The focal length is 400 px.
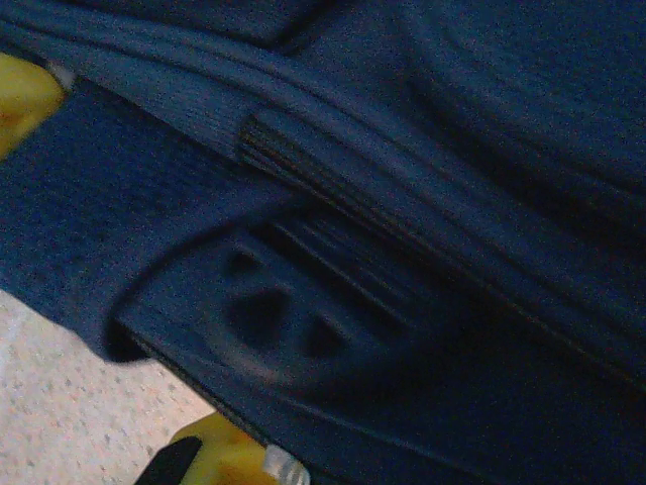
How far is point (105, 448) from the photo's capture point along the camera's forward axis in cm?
18.4

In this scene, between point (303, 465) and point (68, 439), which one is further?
point (68, 439)

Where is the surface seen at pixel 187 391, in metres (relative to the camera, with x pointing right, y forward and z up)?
(-0.061, 0.174, -0.064)

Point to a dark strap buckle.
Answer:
(274, 318)

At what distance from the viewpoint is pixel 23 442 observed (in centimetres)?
20.8

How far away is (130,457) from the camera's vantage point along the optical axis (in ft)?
0.581

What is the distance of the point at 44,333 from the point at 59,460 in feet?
0.224

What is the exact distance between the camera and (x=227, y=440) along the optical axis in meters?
0.063

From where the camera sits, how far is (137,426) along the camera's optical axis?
180 mm

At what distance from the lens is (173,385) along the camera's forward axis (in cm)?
17.7

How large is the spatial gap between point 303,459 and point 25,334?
24.4cm

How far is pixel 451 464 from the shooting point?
0.055 meters

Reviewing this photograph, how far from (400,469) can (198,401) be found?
0.135m

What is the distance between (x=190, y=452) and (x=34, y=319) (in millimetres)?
226

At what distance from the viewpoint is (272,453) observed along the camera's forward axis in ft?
0.188

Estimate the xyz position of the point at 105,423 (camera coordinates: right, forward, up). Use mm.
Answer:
(-105, 188, -85)
